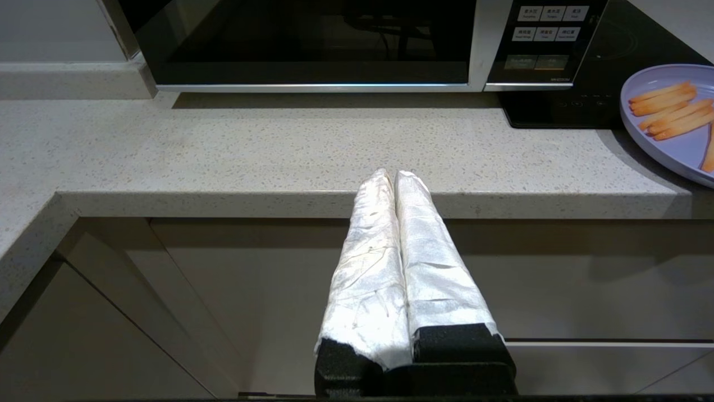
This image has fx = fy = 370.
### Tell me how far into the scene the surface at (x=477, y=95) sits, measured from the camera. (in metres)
0.465 m

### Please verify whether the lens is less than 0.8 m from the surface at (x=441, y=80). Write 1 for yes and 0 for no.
1

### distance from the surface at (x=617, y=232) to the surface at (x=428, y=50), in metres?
0.292 m

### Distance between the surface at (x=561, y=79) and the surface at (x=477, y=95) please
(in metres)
0.094 m

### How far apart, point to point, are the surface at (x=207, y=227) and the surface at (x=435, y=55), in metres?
0.326 m

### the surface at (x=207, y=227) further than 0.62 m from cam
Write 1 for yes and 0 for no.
0

